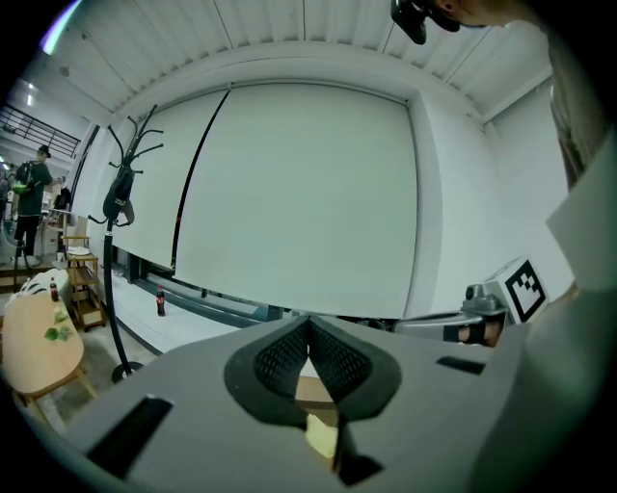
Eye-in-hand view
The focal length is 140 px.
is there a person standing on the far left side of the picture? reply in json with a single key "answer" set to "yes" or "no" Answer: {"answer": "yes"}
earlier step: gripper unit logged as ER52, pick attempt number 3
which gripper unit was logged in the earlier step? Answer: the gripper unit was logged as ER52.
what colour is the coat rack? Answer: black
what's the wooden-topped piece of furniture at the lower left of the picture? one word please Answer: table
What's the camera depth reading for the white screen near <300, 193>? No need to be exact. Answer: around 35 inches
